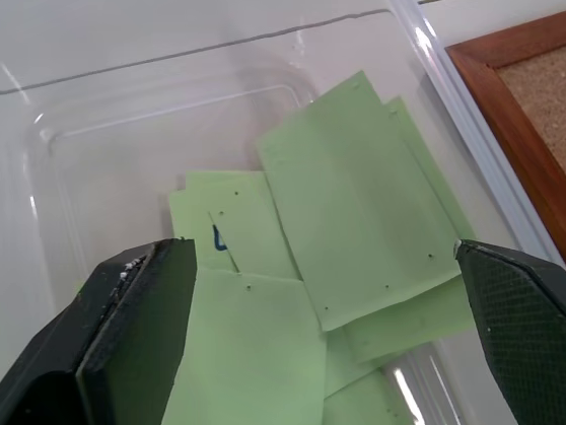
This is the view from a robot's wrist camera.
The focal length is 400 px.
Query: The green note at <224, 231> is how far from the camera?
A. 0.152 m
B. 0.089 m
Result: A. 0.152 m
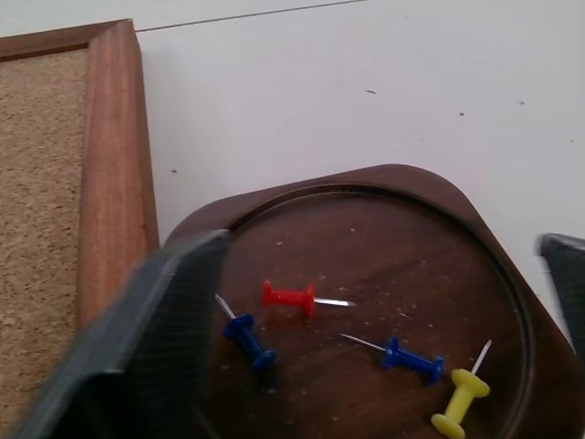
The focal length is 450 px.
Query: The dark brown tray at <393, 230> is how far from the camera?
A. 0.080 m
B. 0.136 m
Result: B. 0.136 m
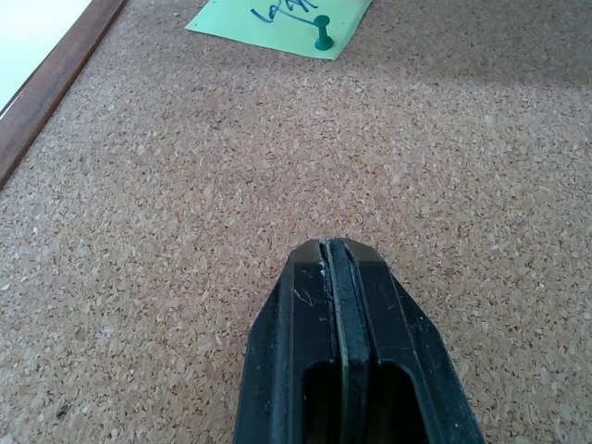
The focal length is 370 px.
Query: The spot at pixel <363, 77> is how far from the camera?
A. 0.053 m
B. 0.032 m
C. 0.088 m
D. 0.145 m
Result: D. 0.145 m
